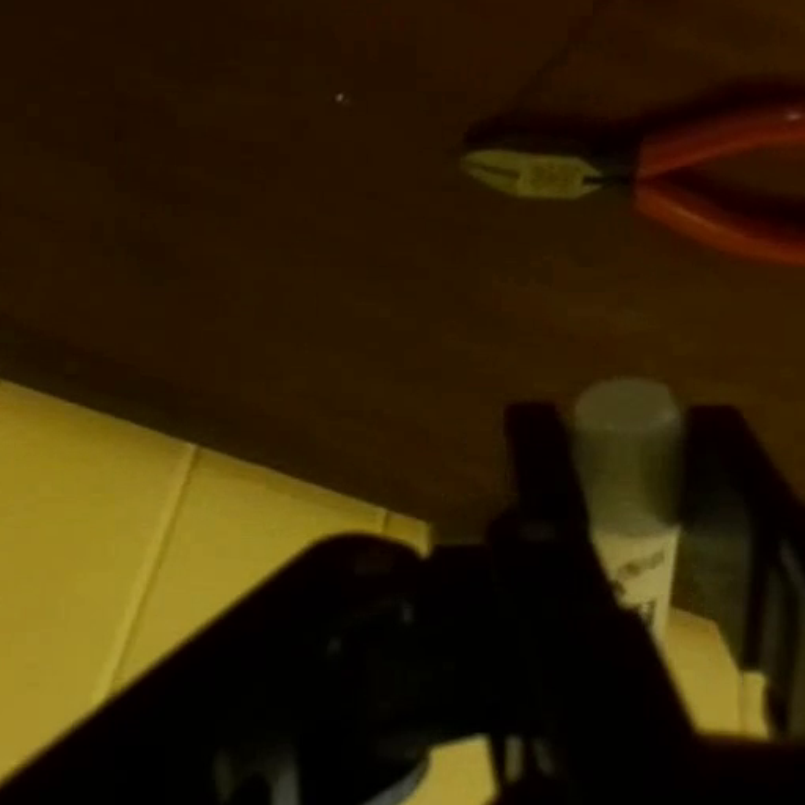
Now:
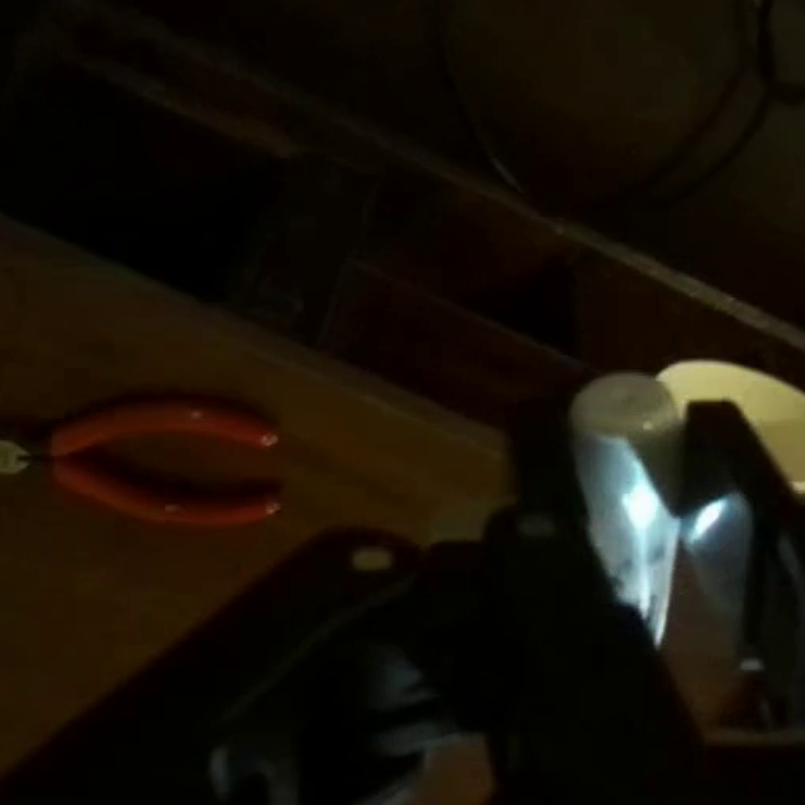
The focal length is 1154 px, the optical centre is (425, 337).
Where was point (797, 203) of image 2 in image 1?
out of view
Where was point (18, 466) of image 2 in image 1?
[582, 189]
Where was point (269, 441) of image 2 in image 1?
out of view
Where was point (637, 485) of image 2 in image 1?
moved
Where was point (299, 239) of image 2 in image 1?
out of view
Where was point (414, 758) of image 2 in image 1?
on the gripper
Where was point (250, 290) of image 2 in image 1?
out of view
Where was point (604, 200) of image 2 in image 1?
out of view
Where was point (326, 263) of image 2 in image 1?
out of view
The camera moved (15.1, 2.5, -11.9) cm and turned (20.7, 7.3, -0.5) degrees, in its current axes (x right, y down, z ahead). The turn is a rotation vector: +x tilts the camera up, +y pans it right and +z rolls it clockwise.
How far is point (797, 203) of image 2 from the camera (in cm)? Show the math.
Same point in image 1: out of view, so can't triangulate
Estimated depth ≈ 63.8 cm
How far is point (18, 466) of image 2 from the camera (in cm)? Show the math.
Same point in image 1: (582, 189)
Lens distortion: small
Without the rotation = (582, 189) rotated by (-20.7, -7.3, 0.5) degrees = (433, 613)
Disparity in x = 433 - 18 = 415 px
Pixels from centre = 433 - 425 = 8 px
Depth = (focal length × move right - pixels from centre × move ahead) / disparity = (1154 × 15.1 - 8 × (-11.9)) / 415 = (17425.4 - (-95.2)) / 415 = 17520.6 / 415 = 42.2 cm
